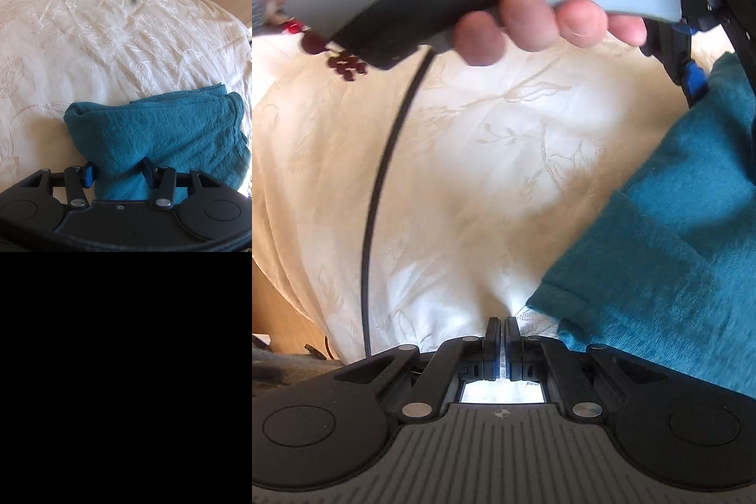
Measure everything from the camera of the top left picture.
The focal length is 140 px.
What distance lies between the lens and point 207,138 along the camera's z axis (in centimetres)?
19.3

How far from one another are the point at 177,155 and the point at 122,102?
0.305 feet

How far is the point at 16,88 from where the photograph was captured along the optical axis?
0.424 ft

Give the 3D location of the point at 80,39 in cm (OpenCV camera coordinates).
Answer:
(-6.1, -11.7, 16.2)

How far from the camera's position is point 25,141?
0.433ft

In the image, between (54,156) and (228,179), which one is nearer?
(54,156)

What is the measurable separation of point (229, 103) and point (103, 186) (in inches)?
9.68

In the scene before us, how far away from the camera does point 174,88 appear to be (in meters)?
0.205

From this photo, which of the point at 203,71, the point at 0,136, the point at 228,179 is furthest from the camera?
the point at 203,71

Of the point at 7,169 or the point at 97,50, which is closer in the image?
the point at 7,169

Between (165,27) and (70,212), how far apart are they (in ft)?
1.064

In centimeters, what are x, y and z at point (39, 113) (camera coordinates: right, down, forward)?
(-9.6, -1.4, 14.1)

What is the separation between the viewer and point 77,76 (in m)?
0.155

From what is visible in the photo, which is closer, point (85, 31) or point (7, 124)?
point (7, 124)

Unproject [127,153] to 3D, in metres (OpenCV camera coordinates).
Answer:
(0.001, 0.025, 0.130)

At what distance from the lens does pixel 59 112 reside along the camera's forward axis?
14.9 cm

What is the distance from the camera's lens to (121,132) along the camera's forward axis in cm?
13.0

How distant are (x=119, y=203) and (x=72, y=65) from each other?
0.507 ft

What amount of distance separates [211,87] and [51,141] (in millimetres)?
271

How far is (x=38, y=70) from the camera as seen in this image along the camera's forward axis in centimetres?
13.9

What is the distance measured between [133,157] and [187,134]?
81 millimetres

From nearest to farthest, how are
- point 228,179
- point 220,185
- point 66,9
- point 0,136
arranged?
point 220,185, point 0,136, point 66,9, point 228,179

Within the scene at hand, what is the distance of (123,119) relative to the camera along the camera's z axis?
133mm
